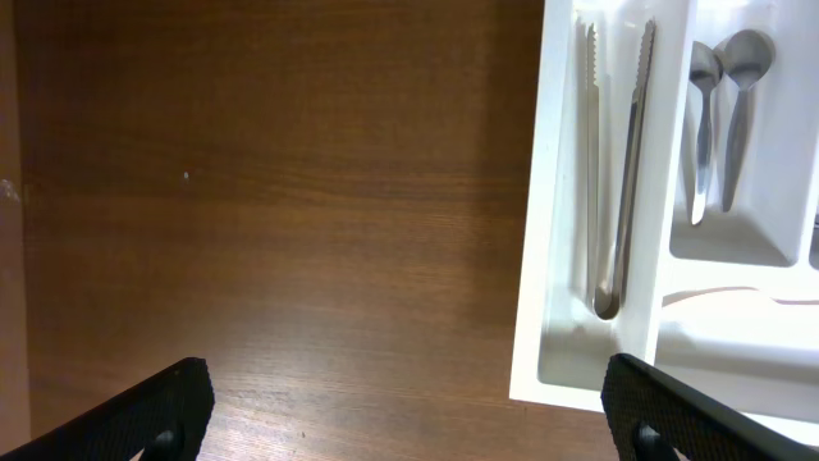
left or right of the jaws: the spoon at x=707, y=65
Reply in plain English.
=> From the hand's current position, the spoon at x=707, y=65 is to the right.
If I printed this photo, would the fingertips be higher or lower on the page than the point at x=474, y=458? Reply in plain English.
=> In the photo, the fingertips appear higher than the point at x=474, y=458.
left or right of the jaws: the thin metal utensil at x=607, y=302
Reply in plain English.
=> From the hand's current position, the thin metal utensil at x=607, y=302 is to the right.
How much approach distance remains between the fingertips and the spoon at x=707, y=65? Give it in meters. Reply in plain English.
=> Ignoring sideways offset, the spoon at x=707, y=65 is ahead of the fingertips along the gripper's pointing direction by 0.257 m.
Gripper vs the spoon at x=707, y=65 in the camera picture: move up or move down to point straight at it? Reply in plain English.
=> Seen from the hand camera, aiming at the spoon at x=707, y=65 calls for a shift up.
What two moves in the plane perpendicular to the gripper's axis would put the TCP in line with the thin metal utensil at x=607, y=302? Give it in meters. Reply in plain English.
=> The alignment correction needed for the thin metal utensil at x=607, y=302 in the gripper's frame is 0.160 m right and 0.127 m down.
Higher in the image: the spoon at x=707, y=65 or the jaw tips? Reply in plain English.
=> The spoon at x=707, y=65 is higher in the image.
